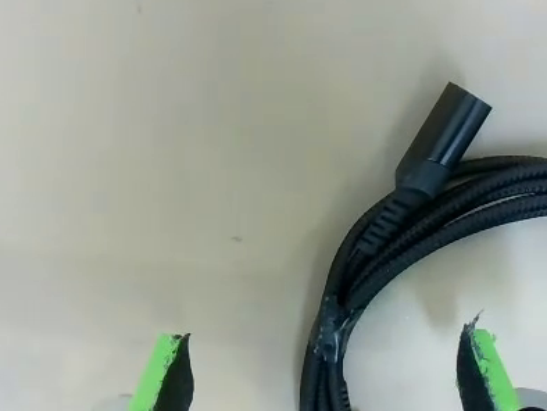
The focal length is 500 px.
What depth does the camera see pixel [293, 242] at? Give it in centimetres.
Looks like 15.9 cm.
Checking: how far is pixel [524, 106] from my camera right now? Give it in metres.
0.138 m, roughly.
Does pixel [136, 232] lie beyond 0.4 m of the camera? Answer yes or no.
No.
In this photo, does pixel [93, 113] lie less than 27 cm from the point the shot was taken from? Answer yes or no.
Yes.
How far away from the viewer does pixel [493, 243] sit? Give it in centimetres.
That's 15.2 cm.
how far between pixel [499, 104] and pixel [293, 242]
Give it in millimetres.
Roughly 77 mm.
